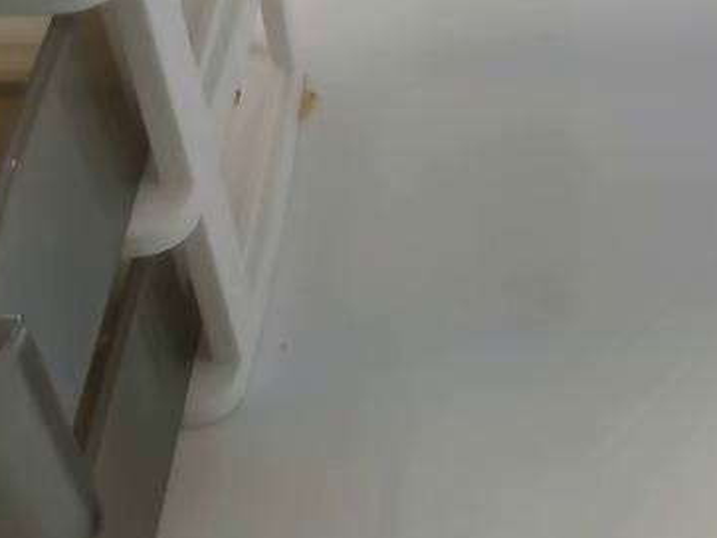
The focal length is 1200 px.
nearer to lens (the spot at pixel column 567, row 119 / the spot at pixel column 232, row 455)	the spot at pixel column 232, row 455
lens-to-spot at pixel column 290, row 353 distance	47.0 cm
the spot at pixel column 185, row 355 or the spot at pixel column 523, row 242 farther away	the spot at pixel column 523, row 242
